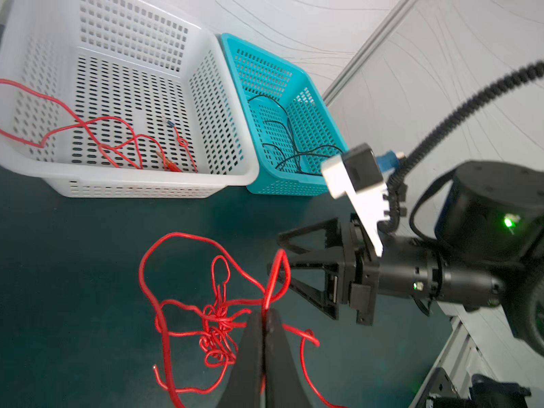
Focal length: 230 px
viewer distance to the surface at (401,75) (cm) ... 65.5
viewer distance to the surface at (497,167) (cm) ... 17.7
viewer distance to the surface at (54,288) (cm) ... 22.2
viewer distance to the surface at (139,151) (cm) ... 33.8
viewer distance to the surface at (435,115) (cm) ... 60.8
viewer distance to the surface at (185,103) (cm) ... 44.2
